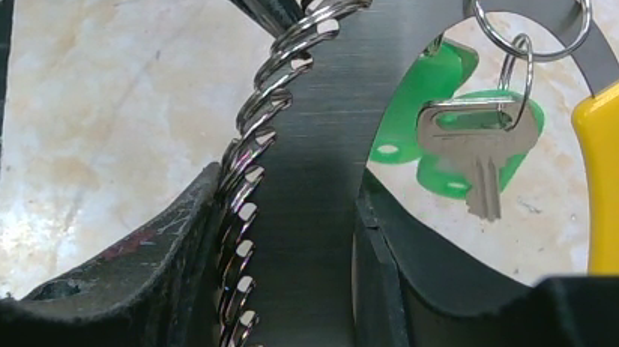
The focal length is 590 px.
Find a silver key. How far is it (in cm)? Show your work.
Position in the image: (461, 131)
Edges: (418, 118), (505, 161)
Span in the image = √((505 - 418)² + (161 - 118)²) = 97 px
True span ≈ 2.6 cm
Distance from the camera = focal length · true span / span in the image = 590 · 2.6 / 97 = 15.8 cm
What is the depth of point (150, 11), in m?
0.31
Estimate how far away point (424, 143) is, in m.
0.15
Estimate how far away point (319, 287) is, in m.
0.12
